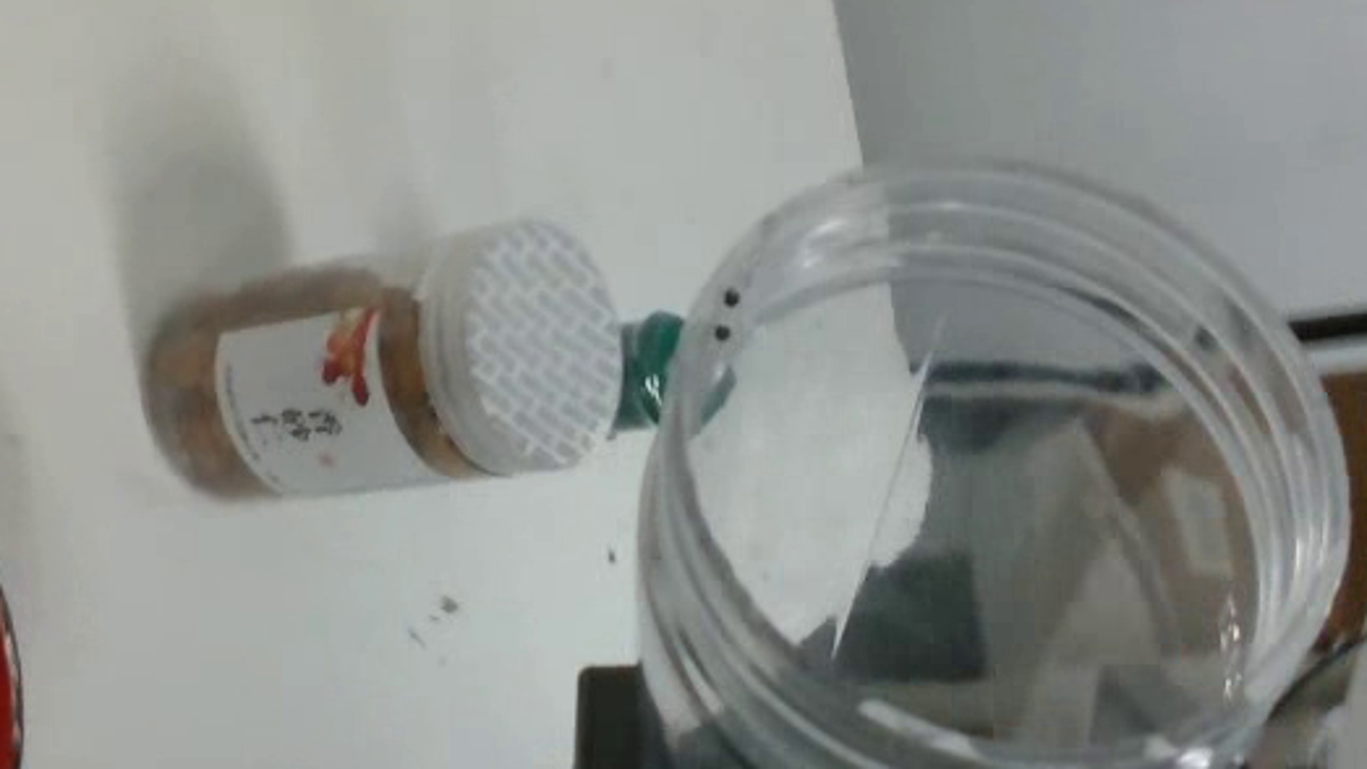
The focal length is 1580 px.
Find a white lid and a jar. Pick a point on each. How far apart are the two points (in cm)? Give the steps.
White lid: at (526, 336), depth ≈ 39.3 cm
Jar: at (463, 357), depth ≈ 37.5 cm
Offset across the image ≈ 1.6 cm
Depth offset = 39.3 - 37.5 = 1.8 cm
Total distance = √(offset across the image² + depth offset²) = √(1.6² + 1.8²) = 2.4 cm
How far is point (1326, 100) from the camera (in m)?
0.990
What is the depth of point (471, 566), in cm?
55.1
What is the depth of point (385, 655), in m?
0.513
